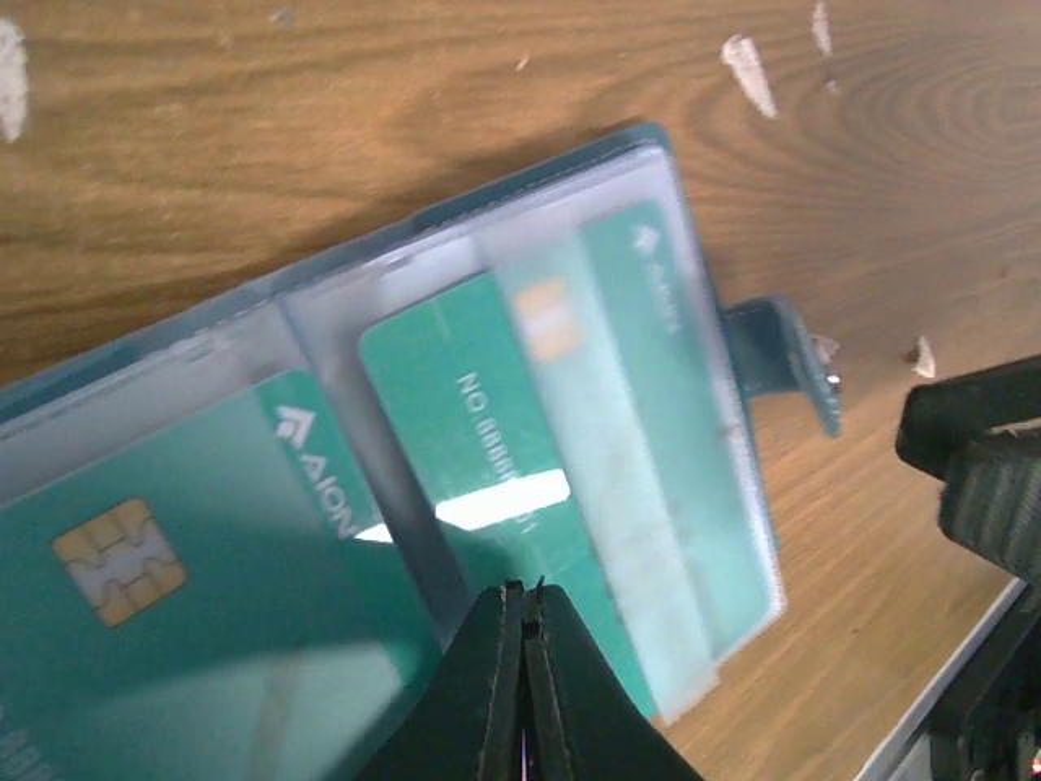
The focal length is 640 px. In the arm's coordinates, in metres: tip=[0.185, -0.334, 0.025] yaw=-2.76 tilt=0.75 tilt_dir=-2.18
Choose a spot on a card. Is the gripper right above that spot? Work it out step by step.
Card: pixel (204, 625)
Spot straight below the gripper: (467, 596)
Error right in the picture ≈ -0.043 m
Error up in the picture ≈ 0.011 m, ignoring height (the point only appears below the landing spot because of the viewpoint)
Picture right, in the arm's axes = (cos(yaw), sin(yaw)) = (cos(-2.76), sin(-2.76)) = (-0.928, -0.372)
Picture up, in the arm's axes = (-sin(yaw), cos(yaw)) = (0.372, -0.928)
Move = error right × picture right + error up × picture up = -0.043 × (-0.928, -0.372) + 0.011 × (0.372, -0.928) = (0.044, 0.006) m
Goal = tip + move = (0.185, -0.334) + (0.044, 0.006) = (0.229, -0.328) m
Distance to move = √(0.044² + 0.006²) = 0.044 m
Lined up (within 0.02 m)? 0.044 ≥ 0.02, so no
